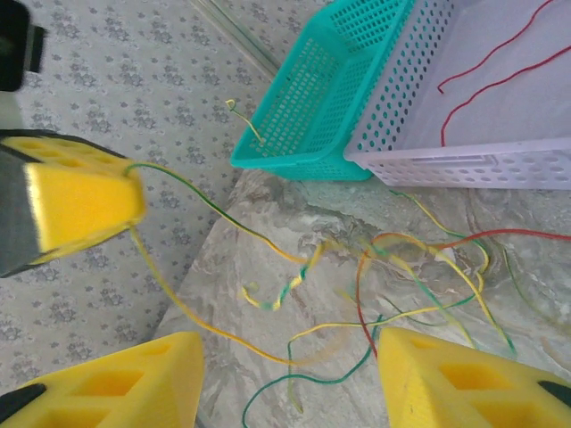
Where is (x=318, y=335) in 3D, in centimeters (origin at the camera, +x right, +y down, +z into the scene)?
(3.8, 14.2, 40.6)

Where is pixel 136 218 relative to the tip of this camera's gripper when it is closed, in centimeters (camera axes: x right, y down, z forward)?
(-6.4, -3.4, 5.1)

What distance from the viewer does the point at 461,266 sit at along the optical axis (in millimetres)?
327

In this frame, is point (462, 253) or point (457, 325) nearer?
point (457, 325)

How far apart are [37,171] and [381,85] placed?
39.3 centimetres

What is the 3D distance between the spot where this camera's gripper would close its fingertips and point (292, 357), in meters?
0.352

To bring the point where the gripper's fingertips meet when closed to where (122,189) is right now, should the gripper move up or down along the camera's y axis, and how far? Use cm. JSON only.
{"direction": "up", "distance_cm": 4.5}

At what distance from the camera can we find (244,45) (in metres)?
0.819

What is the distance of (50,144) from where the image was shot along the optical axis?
15.7 centimetres

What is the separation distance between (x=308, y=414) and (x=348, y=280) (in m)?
0.151

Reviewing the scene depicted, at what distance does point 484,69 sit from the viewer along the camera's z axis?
16.73 inches

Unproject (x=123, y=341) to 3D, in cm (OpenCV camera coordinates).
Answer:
(-34.1, 26.5, 72.3)

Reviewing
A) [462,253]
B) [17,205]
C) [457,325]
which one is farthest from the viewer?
[462,253]

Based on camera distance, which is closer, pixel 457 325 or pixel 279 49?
pixel 457 325

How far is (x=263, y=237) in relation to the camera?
0.575 meters

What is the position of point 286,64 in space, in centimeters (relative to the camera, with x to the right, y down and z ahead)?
(0.0, -27.2, 63.0)

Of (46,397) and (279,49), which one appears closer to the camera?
(46,397)

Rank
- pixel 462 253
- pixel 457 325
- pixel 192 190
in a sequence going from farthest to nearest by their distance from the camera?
pixel 192 190 → pixel 462 253 → pixel 457 325

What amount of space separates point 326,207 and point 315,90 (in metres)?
0.265

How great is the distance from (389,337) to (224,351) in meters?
0.478

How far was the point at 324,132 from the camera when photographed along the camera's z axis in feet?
2.024

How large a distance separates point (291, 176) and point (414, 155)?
0.281 meters

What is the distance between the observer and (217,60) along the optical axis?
2.615 feet

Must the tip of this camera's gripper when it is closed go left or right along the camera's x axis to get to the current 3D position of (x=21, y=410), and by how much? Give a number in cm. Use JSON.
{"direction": "left", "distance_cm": 4.5}

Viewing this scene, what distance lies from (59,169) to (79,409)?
101 millimetres

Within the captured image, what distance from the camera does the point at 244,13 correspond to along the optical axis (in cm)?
76.5

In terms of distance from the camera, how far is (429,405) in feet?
0.205
